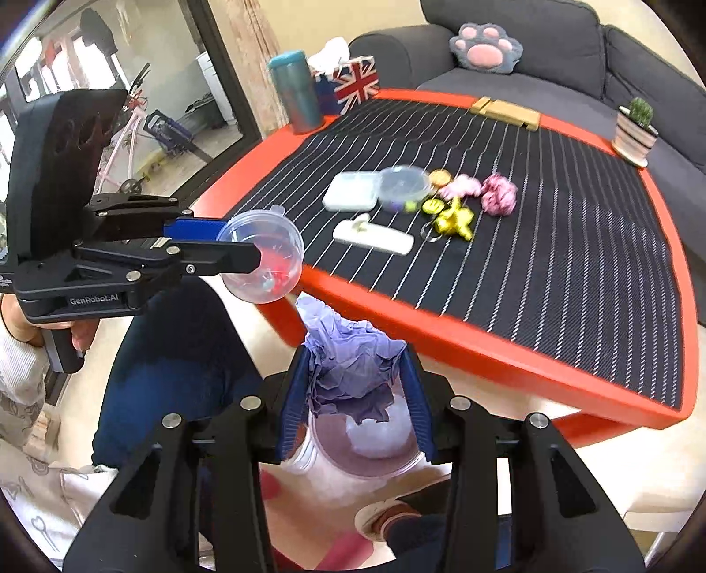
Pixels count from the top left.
Prompt: what is distance of the point at <403, 134> to the camera
Response: Roughly 36 centimeters

Prompt: Work out how far the point at <403, 134> is from the point at <276, 274>.
Response: Roughly 32 centimeters

Prompt: Quick sanity check: the point at <354, 114> more than 80 centimeters out from the camera?
Response: Nope

Prompt: How much distance separates the camera from the point at <476, 353>?
Response: Roughly 18 centimeters

